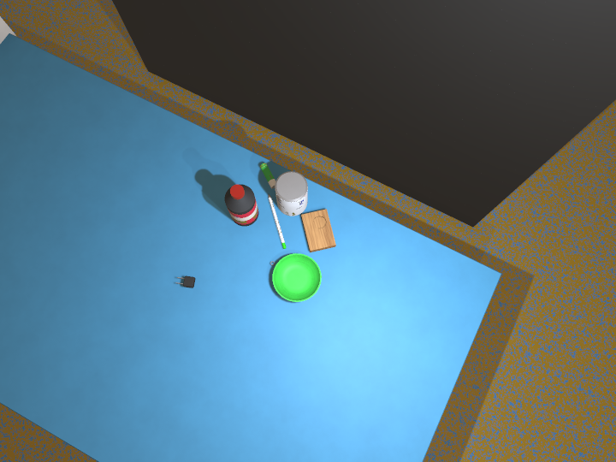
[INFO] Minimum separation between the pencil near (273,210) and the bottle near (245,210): 31 mm
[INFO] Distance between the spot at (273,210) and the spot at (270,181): 72 mm
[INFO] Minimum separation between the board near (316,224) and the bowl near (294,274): 17 mm
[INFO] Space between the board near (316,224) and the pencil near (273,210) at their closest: 52 mm
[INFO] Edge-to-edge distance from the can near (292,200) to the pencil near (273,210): 9 mm
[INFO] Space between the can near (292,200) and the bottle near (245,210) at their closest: 48 mm
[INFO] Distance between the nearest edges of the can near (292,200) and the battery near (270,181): 17 mm
